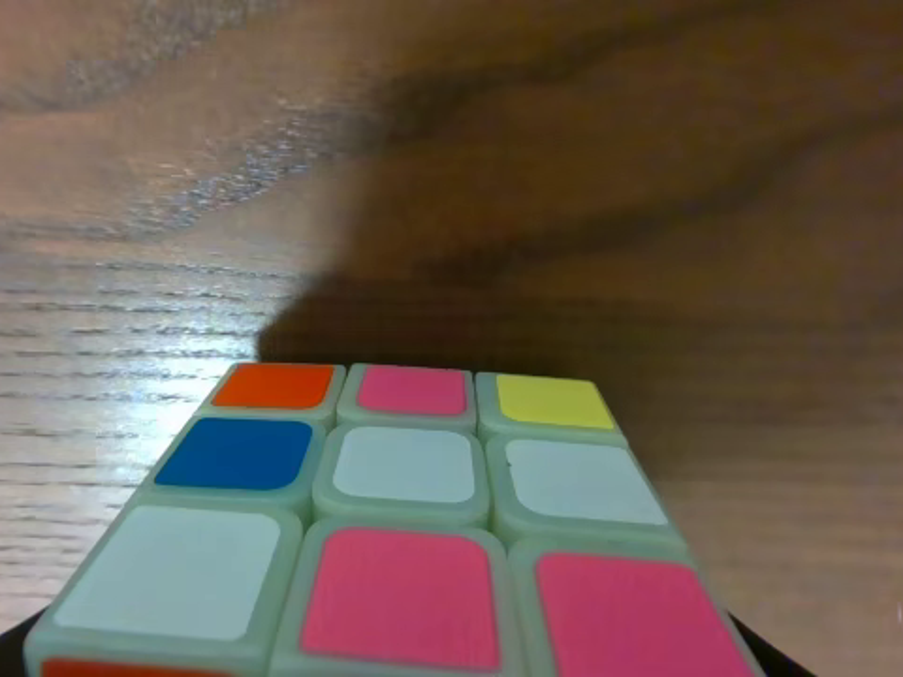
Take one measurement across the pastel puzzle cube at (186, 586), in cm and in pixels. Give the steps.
True size ~ 1.9 cm
Endpoints: (66, 586), (286, 586)
Apparent size = 286 - 66 = 220 px
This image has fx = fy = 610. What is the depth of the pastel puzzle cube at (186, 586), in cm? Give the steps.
Depth = focal length * true size / apparent size = 610 * 1.9 / 220 = 5.3 cm
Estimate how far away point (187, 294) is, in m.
0.10
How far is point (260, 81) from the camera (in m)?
0.09
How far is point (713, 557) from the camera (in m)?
0.10
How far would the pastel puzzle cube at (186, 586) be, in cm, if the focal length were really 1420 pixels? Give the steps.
Depth = focal length * true size / apparent size = 1420 * 1.9 / 220 = 12.3 cm
